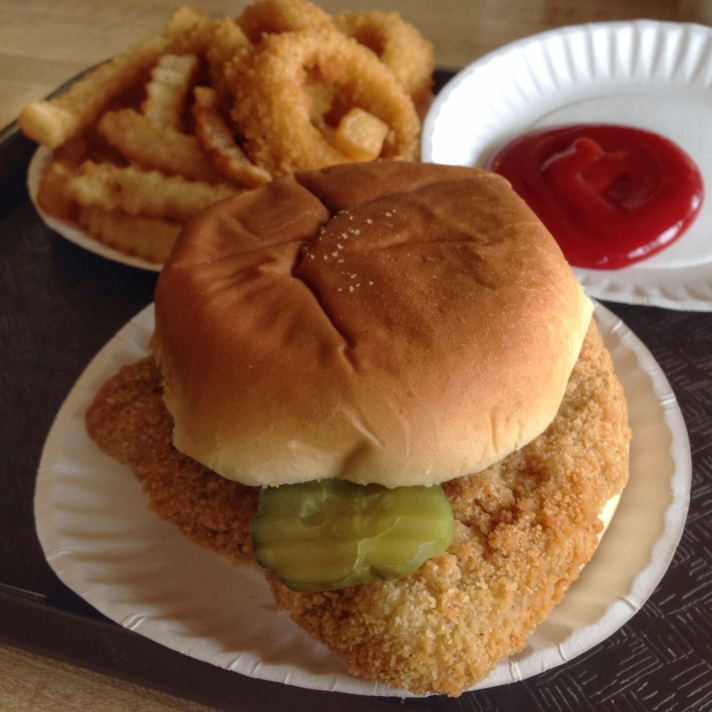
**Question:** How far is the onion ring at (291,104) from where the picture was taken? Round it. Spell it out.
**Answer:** Thirty-seven centimetres

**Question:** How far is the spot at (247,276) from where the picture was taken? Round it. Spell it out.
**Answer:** Twenty-five centimetres

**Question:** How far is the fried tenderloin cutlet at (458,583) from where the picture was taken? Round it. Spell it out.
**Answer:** Twenty-four centimetres

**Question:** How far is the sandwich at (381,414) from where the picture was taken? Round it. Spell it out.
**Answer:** Twenty-three centimetres

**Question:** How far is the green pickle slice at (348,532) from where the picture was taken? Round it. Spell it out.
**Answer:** Twenty-three centimetres

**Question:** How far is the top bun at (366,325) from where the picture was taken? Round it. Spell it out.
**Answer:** Twenty-three centimetres

